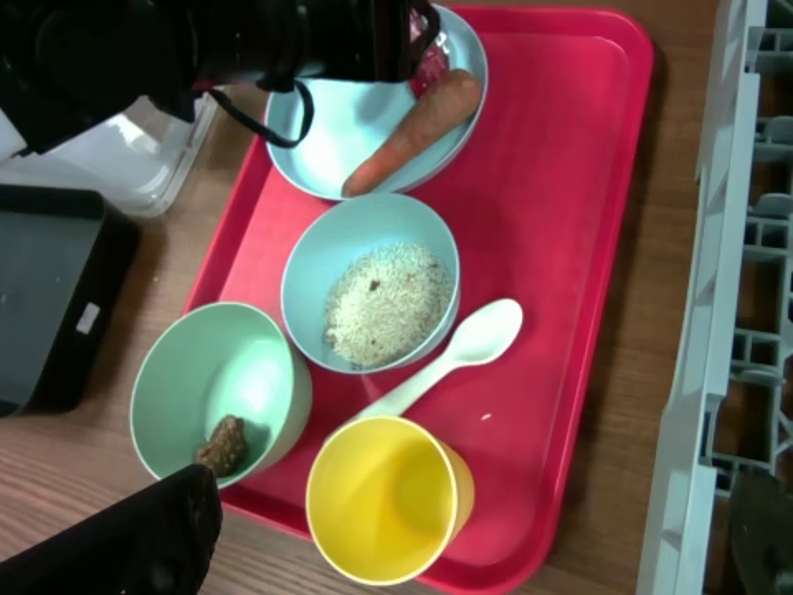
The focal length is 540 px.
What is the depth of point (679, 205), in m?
0.353
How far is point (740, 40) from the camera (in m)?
0.276
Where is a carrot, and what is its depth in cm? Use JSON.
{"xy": [448, 104], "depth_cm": 38.0}
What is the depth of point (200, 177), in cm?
46.3
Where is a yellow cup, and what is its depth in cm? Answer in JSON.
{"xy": [389, 486], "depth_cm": 32.2}
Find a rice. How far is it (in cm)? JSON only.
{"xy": [392, 291], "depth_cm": 36.4}
